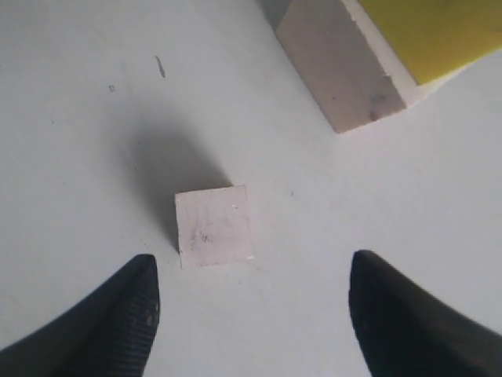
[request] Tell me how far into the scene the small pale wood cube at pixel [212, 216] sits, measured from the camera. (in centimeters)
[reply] 20.4 cm.
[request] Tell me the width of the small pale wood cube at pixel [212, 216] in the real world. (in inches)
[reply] 1.5 in.
